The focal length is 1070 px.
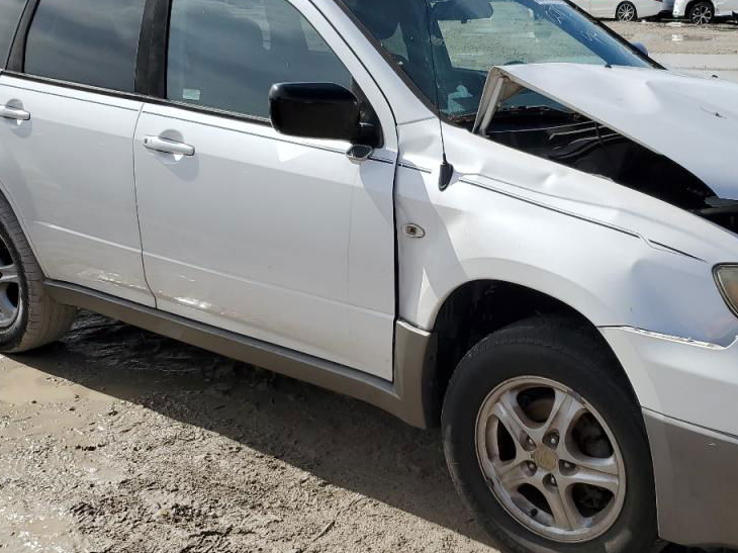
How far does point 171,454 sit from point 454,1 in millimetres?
2091

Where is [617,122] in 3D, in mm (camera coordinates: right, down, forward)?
(723, -448, 3066)

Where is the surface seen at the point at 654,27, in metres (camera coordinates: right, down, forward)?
(7.80, -6.80, 28.66)

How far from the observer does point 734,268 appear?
2.78m

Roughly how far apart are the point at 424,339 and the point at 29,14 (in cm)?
264

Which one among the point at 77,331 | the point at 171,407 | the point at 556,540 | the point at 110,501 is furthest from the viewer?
the point at 77,331

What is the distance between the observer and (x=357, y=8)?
12.4 ft

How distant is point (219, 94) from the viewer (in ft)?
13.2

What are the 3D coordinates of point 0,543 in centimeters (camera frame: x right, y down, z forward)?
(-121, 88, 364)

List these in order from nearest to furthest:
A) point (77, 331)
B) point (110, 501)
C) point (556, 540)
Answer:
point (556, 540) < point (110, 501) < point (77, 331)

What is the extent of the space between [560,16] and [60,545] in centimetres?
286

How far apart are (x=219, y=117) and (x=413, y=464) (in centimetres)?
150

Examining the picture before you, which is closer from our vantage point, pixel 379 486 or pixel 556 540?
pixel 556 540

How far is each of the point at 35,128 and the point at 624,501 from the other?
117 inches

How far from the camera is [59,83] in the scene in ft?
15.3

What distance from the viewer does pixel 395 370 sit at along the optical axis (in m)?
3.56

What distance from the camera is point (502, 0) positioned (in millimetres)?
4338

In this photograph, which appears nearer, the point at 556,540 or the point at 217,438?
the point at 556,540

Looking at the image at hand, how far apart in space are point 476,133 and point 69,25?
220 cm

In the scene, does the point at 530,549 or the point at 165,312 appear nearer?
the point at 530,549

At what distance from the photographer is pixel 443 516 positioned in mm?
3748

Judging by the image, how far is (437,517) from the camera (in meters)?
3.74

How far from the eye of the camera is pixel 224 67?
4039 millimetres
